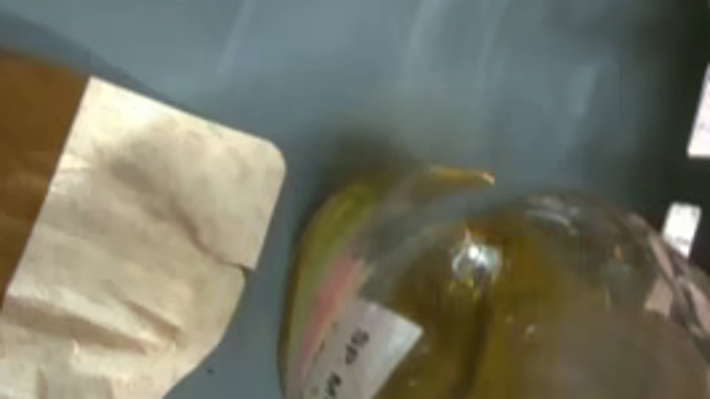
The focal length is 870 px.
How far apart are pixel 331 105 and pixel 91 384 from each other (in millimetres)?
76

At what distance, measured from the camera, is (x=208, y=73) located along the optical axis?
19.3 centimetres

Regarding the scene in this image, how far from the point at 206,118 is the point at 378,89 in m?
0.038

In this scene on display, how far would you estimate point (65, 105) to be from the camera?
0.178m

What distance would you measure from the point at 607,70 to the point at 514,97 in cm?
2.2

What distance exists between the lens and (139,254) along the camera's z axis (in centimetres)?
17.4

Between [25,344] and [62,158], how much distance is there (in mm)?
36

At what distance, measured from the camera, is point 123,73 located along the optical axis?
7.54 inches

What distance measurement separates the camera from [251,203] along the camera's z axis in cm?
18.9

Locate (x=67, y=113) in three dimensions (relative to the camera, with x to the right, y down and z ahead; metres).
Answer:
(-0.056, -0.017, 0.177)

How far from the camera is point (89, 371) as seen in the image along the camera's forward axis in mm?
167

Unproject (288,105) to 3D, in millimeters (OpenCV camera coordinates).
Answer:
(-14, -21, 194)

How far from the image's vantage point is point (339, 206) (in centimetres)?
18.4

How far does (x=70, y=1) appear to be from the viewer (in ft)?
0.624

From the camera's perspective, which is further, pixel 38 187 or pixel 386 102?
pixel 386 102

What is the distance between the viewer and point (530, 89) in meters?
0.196

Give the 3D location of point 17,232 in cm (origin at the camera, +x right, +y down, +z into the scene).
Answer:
(-6.1, 0.6, 16.2)

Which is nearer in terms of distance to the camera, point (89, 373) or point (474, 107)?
point (89, 373)

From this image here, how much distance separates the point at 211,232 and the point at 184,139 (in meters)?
0.021

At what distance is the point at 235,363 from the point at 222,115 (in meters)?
0.055
